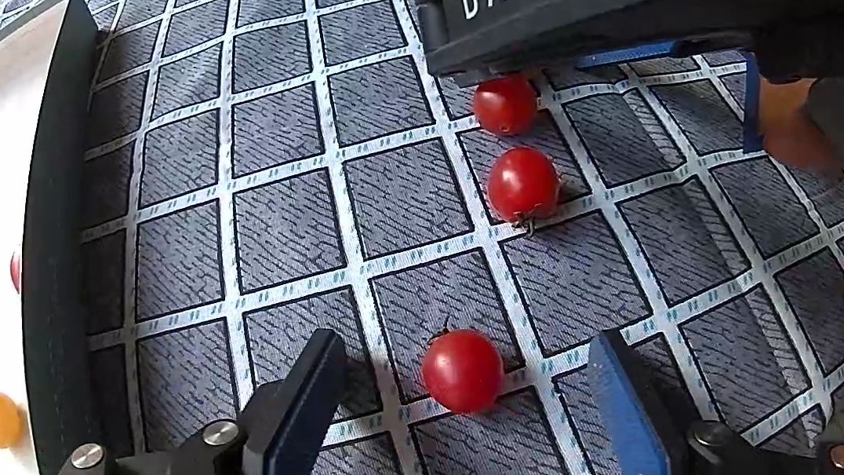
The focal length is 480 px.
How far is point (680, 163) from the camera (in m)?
0.15
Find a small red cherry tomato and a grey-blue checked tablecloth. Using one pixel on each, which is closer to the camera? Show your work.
Small red cherry tomato: at (462, 371), depth ≈ 10.7 cm
Grey-blue checked tablecloth: at (273, 115), depth ≈ 16.6 cm
Compare the depths: 10.7 < 16.6
Closer to the camera: small red cherry tomato
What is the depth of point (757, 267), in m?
0.13
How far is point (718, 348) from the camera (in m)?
0.12
